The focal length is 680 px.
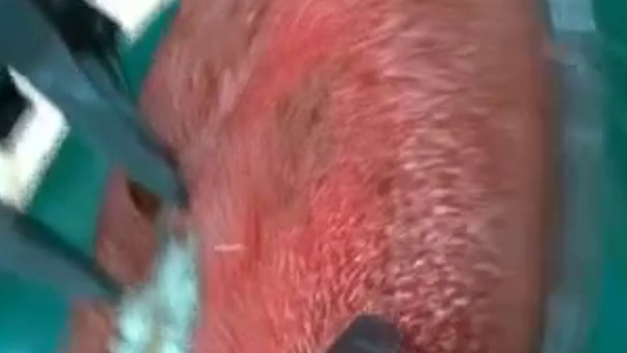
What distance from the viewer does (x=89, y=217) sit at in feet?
0.813

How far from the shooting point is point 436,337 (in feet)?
0.279

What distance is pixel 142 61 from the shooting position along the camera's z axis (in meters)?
0.234

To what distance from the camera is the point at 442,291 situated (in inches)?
3.39

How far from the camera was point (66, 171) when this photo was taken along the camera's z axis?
25.5 cm

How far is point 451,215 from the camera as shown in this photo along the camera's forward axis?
0.087 metres

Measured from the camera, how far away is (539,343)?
0.242 feet
